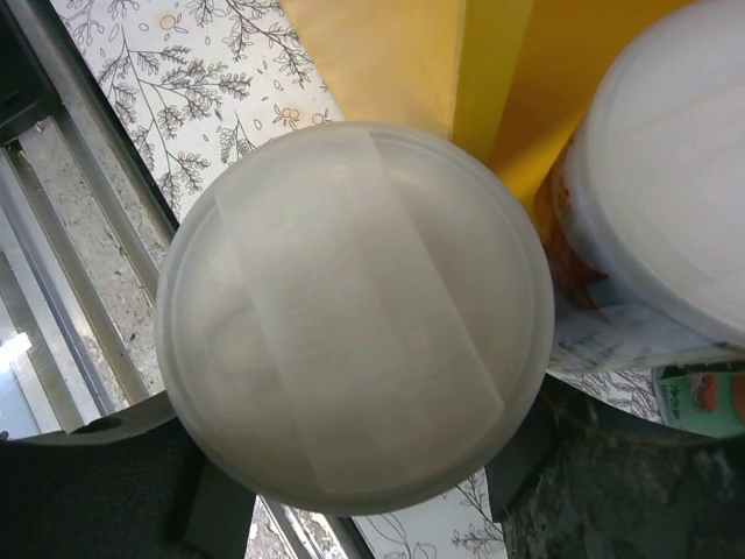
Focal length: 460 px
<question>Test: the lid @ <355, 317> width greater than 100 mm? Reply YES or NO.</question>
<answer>NO</answer>
